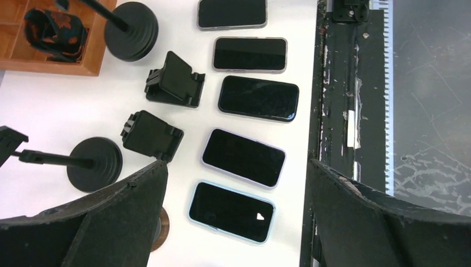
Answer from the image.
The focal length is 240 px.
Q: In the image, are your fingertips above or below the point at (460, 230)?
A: Above
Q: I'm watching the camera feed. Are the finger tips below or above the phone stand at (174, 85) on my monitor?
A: Below
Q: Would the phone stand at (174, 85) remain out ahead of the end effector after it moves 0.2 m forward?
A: Yes
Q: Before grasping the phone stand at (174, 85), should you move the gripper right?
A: No
